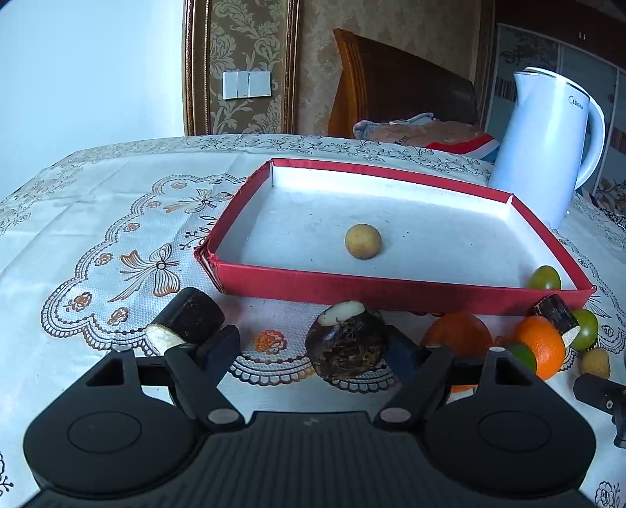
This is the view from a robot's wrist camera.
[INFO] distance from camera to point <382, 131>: 103.8 cm
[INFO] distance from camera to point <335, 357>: 12.6 cm
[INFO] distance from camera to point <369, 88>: 108.3 cm
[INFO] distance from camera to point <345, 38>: 94.3 cm
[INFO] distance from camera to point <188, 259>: 22.1 cm
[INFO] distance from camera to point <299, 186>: 33.3 cm
